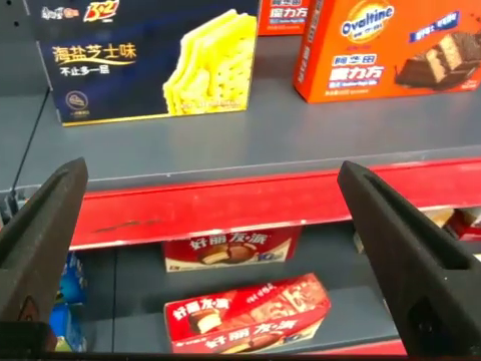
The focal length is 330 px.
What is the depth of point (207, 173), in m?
0.251
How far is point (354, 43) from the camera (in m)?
0.289
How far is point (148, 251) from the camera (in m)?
0.702
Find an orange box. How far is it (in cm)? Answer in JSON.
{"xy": [388, 48], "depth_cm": 29.6}
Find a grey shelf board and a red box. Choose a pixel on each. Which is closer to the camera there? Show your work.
Grey shelf board: at (290, 136), depth ≈ 28.2 cm
Red box: at (259, 317), depth ≈ 49.6 cm
Depths: 28.2 < 49.6
Closer to the camera: grey shelf board
